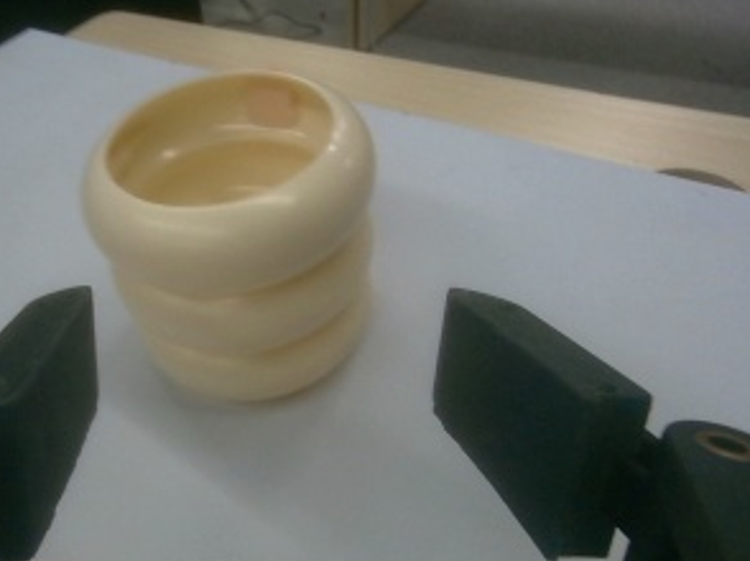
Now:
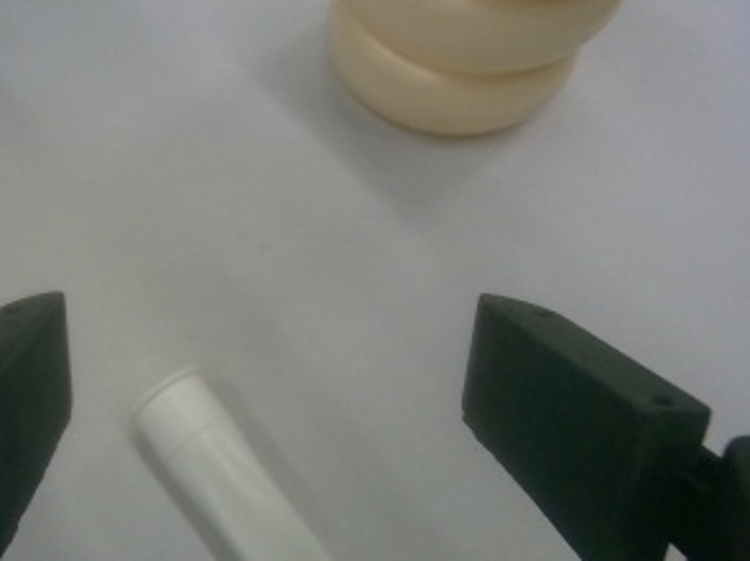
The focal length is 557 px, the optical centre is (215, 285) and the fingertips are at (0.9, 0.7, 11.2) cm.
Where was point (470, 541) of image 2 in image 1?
out of view
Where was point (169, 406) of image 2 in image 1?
out of view
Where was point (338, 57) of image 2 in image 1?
[159, 362]
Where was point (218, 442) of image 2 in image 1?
out of view
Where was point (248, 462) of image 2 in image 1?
out of view
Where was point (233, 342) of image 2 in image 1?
out of view
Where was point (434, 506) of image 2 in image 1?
out of view
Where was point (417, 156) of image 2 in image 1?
[262, 423]
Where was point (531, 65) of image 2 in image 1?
[317, 325]
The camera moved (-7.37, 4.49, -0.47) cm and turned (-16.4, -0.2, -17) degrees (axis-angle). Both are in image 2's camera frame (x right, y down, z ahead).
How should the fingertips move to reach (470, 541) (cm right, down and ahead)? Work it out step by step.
Match in image 1: out of view, so can't triangulate
Depth ≈ 16.8 cm
Right of the camera = (x - centre x) · depth / focal length = (470 - 215) · 16.8 / 557 = 7.7 cm
Down from the camera = (y - centre y) · depth / focal length = (541 - 285) · 16.8 / 557 = 7.7 cm
From the fingertips = (right, down, depth) - fingertips = (7.7, 7.7, 16.8) - (0.9, 0.7, 11.2) = (6.8, 7.0, 5.6) cm
Between the fingers? no
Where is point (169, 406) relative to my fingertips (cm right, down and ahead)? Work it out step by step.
Match in image 1: out of view, so can't triangulate
Depth ≈ 16.3 cm
Right of the camera = (x - centre x) · depth / focal length = (169 - 215) · 16.3 / 557 = -1.3 cm
Down from the camera = (y - centre y) · depth / focal length = (406 - 285) · 16.3 / 557 = 3.5 cm
From the fingertips = (right, down, depth) - fingertips = (-1.3, 3.5, 16.3) - (0.9, 0.7, 11.2) = (-2.2, 2.8, 5.1) cm
Between the fingers? no
